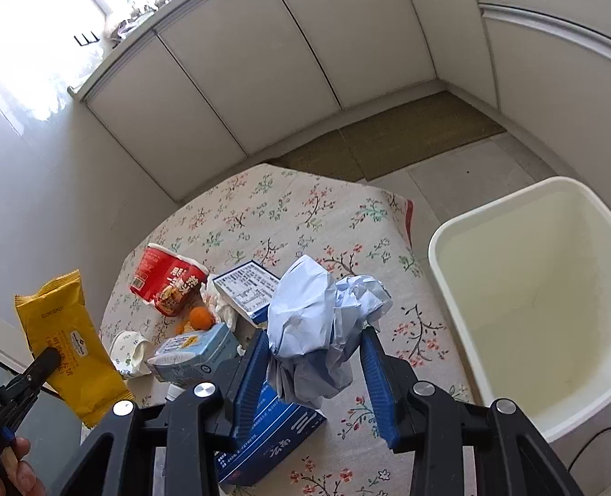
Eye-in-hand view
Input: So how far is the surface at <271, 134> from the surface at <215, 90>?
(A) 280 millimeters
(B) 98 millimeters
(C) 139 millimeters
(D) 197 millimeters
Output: A
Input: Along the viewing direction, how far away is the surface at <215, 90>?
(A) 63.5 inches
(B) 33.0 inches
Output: B
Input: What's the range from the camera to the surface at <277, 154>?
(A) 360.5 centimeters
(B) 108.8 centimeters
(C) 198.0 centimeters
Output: B
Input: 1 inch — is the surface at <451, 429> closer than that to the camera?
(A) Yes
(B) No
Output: B
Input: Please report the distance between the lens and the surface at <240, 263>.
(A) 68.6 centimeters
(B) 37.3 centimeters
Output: B
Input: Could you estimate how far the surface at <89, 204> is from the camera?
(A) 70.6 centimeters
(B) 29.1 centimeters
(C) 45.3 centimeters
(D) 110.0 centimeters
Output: A
